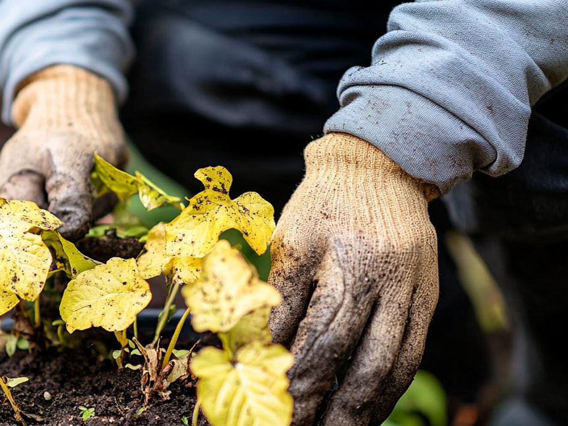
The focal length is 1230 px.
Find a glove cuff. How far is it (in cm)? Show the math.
Pixel: (358, 162)
Edges: (306, 148), (437, 188)
Size in pixels = √((437 − 306)² + (188 − 148)²) = 137 px
Physical size ≈ 8.9 cm
Distance = focal length × physical size ÷ size in pixels = 1230 × 8.9 ÷ 137 = 79.9 cm
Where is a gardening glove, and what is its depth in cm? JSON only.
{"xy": [352, 288], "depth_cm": 74.0}
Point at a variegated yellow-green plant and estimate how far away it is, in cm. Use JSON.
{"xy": [107, 301], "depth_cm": 73.9}
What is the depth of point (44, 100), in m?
0.939
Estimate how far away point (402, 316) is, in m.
0.752
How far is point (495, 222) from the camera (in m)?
0.972
